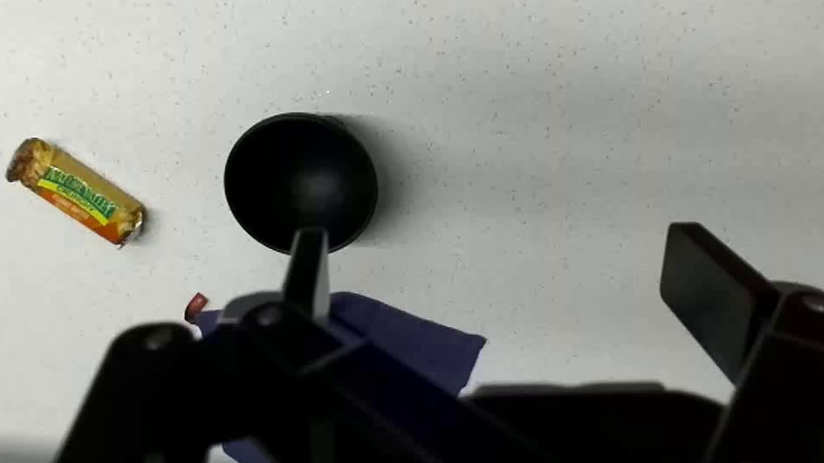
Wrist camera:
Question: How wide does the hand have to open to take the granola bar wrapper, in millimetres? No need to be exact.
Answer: 43 millimeters

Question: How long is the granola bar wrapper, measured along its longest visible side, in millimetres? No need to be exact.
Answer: 121 millimeters

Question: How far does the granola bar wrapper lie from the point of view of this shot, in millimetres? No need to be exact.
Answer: 548 millimeters

